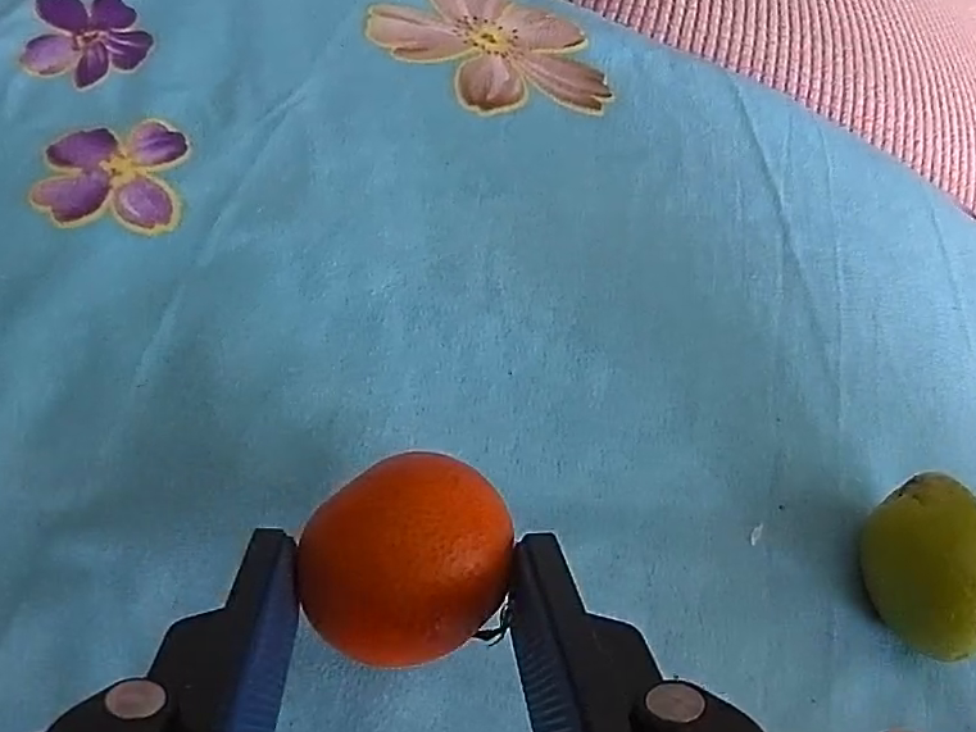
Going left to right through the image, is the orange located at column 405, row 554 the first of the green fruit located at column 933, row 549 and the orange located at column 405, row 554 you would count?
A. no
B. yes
B. yes
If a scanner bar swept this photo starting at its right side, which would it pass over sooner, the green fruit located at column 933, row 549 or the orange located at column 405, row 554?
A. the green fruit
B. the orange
A. the green fruit
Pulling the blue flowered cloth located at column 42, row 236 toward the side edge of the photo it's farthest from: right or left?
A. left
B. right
B. right
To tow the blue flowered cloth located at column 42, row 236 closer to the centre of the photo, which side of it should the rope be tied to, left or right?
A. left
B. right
B. right
